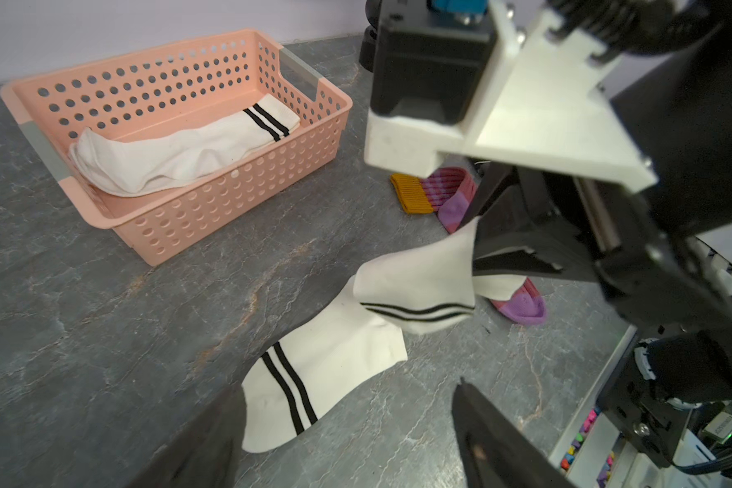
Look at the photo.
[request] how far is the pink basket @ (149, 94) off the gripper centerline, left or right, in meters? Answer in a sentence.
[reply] Measured sideways from the fingers, the position of the pink basket @ (149, 94) is 0.252 m left.
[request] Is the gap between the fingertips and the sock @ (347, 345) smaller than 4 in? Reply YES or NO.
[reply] NO
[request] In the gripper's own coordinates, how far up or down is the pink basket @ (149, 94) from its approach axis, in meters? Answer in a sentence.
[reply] The up/down move of the end effector in its own frame that lines it up with the pink basket @ (149, 94) is 0.088 m up.
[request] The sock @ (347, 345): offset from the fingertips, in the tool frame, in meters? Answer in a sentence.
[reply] In the end effector's own frame, reaching the sock @ (347, 345) takes a move of 0.003 m right, 0.119 m down and 0.141 m forward.
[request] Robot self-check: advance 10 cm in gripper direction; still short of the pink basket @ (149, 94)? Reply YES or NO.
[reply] YES
